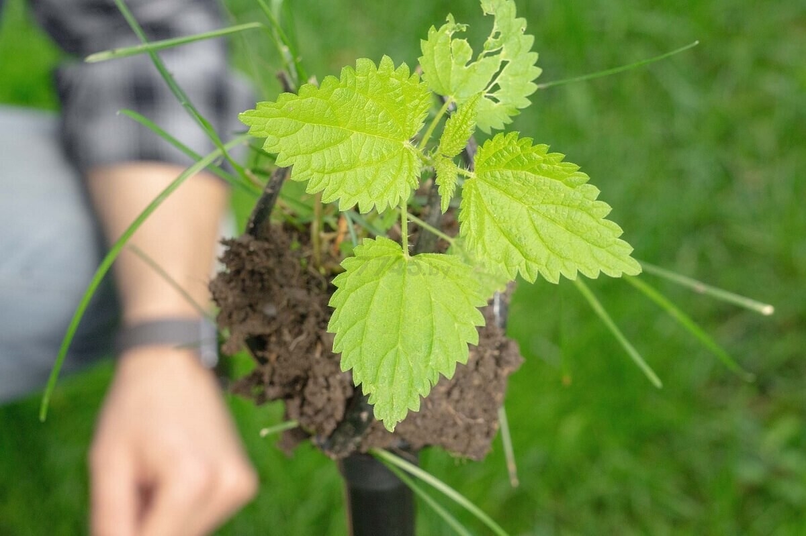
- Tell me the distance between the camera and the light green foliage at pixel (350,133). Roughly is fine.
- Approximately 341 mm
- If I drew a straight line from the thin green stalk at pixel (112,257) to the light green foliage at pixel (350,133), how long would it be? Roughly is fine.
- Approximately 114 mm
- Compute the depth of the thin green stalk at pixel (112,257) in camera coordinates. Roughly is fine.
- Approximately 399 mm
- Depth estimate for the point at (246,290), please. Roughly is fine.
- Approximately 385 mm
